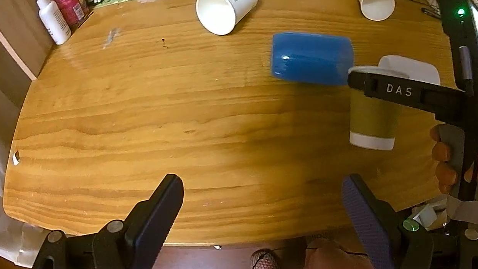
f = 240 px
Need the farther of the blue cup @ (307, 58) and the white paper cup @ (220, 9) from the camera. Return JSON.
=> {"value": "white paper cup"}
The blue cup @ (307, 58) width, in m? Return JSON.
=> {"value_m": 0.062}
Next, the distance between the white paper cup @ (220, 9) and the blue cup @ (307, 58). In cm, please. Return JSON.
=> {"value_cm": 15.0}
